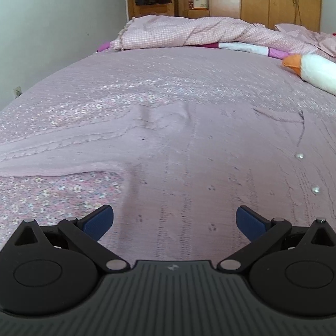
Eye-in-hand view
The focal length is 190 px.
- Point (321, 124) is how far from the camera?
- 11.7in
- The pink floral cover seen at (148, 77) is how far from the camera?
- 18.4in
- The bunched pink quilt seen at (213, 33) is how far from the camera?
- 31.9in
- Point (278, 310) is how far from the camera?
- 1.4in
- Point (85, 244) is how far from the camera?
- 2.8in
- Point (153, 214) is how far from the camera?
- 7.3in
